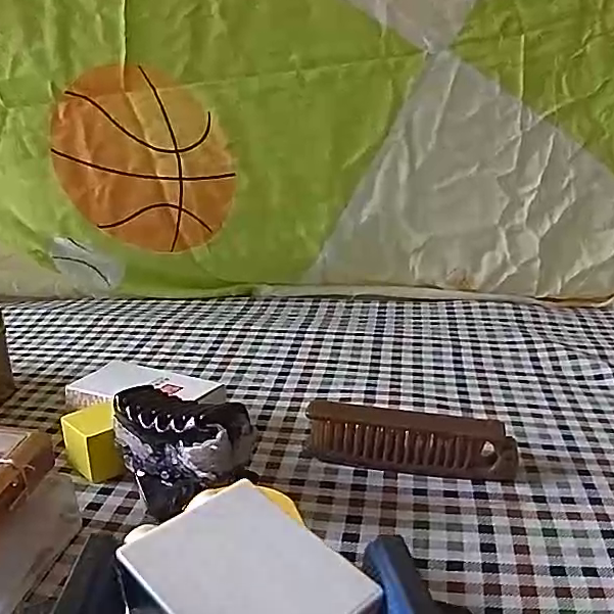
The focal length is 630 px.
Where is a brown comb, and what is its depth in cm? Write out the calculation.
Position in the image: (344, 433)
Edges: (309, 429), (517, 455)
Size in the image = sqrt((517 - 309)^2 + (455 - 429)^2) = 210 px
Actual size ≈ 9.4 cm
Distance from the camera = focal length * actual size / size in the image = 630 * 9.4 / 210 = 28.2 cm
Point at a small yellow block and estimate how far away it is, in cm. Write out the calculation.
Position in the image: (89, 428)
Edges: (85, 408), (99, 481)
Size in the image = sqrt((99 - 85)^2 + (481 - 408)^2) = 74 px
Actual size ≈ 3.5 cm
Distance from the camera = focal length * actual size / size in the image = 630 * 3.5 / 74 = 29.8 cm
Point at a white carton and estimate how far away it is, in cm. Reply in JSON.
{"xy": [242, 604], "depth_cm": 9.8}
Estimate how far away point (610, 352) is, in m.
0.382
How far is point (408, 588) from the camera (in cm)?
9.6
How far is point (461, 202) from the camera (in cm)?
46.0
